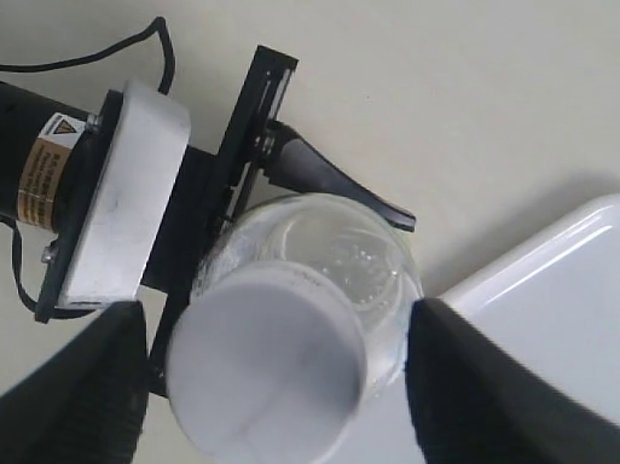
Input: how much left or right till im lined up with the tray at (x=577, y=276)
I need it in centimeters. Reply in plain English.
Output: The side-to-side move that centers the gripper on the tray at (x=577, y=276) is 16.1 cm to the right.
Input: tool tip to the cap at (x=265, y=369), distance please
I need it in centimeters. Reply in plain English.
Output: Right now, the cap at (x=265, y=369) is 1.0 cm from the gripper tips.
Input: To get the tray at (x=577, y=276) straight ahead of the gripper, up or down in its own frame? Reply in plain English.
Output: In the gripper's frame, pointing straight at the tray at (x=577, y=276) requires the gripper to move down.
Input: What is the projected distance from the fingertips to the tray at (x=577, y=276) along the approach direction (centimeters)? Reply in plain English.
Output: Along where the gripper points, the separation between its tips and the tray at (x=577, y=276) is 17.5 cm.
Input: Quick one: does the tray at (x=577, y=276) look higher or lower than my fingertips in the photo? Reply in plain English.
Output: In the photo, the tray at (x=577, y=276) appears higher than the fingertips.
